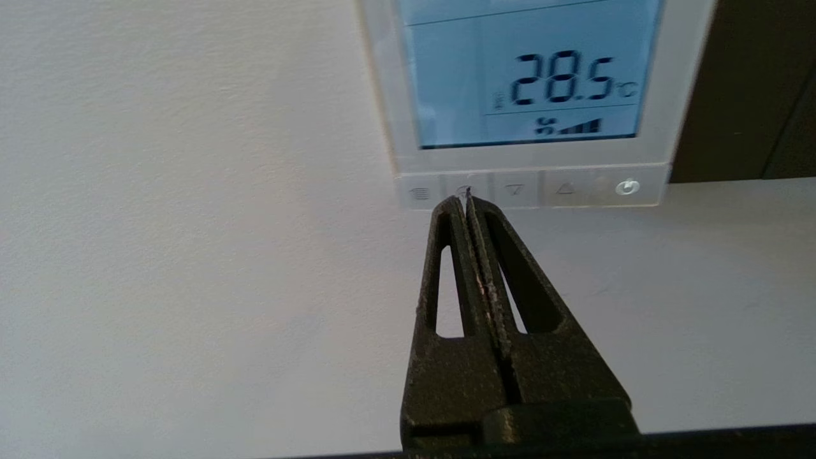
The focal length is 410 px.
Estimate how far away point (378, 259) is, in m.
0.187
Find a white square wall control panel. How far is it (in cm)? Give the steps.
Position in the image: (676, 95)
Edge pixels: (380, 104), (687, 104)
Apparent size = 687 − 380 = 307 px
Real size ≈ 8.7 cm
Depth = focal length × real size ÷ apparent size = 410 × 8.7 ÷ 307 = 11.6 cm
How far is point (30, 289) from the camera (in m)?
0.232
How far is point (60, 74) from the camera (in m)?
0.152
